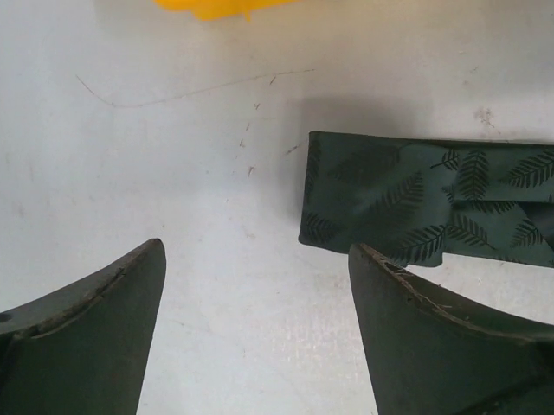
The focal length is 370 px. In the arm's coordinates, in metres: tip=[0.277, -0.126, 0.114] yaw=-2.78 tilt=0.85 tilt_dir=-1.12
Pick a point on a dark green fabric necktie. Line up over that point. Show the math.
Dark green fabric necktie: at (510, 202)
Going straight down, the gripper lands at: (271, 228)
Offset right in the image ≈ 0.150 m
Offset up in the image ≈ 0.017 m
Image right, in the arm's axes = (cos(yaw), sin(yaw)) = (cos(-2.78), sin(-2.78)) = (-0.935, -0.354)
Image up, in the arm's axes = (-sin(yaw), cos(yaw)) = (0.354, -0.935)
Move = offset right * image right + offset up * image up = 0.150 * (-0.935, -0.354) + 0.017 * (0.354, -0.935) = (-0.134, -0.069) m
Goal = tip + move = (0.277, -0.126) + (-0.134, -0.069) = (0.143, -0.195) m
Distance to move = sqrt((-0.134)^2 + (-0.069)^2) = 0.151 m
Lined up to begin with (within 0.02 m)? 0.151 >= 0.02, so no
